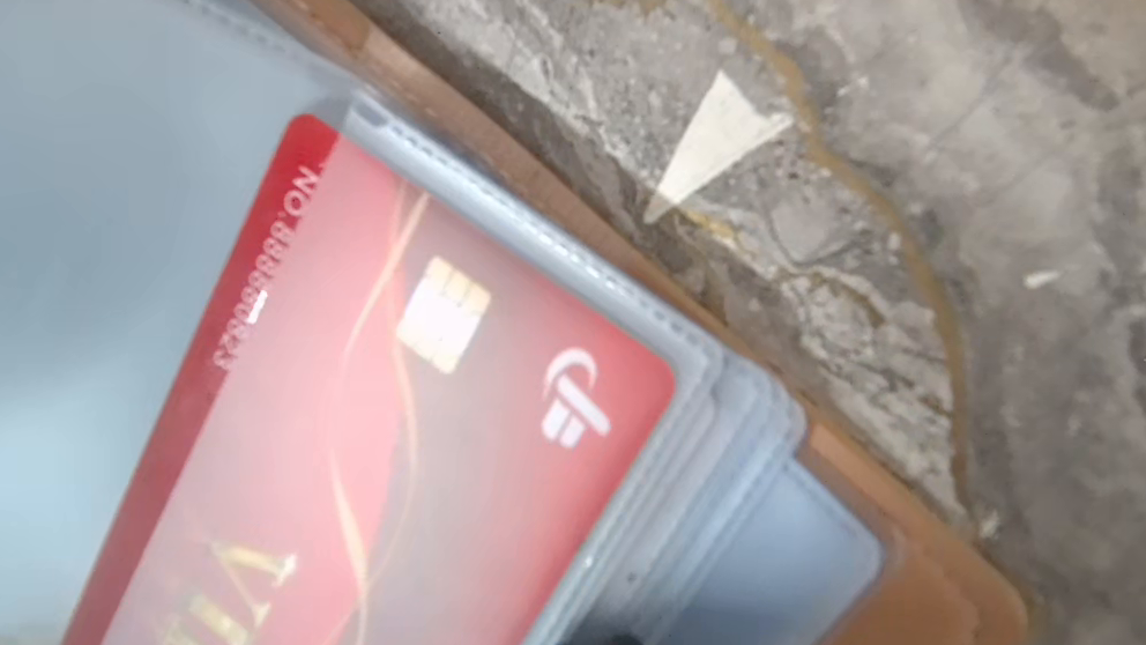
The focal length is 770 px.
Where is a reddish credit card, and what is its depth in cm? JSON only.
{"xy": [410, 414], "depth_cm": 9.2}
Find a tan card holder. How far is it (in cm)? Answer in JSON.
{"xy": [927, 636], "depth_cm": 9.0}
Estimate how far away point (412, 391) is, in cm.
9.2
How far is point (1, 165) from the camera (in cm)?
8.2
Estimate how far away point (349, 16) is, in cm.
10.6
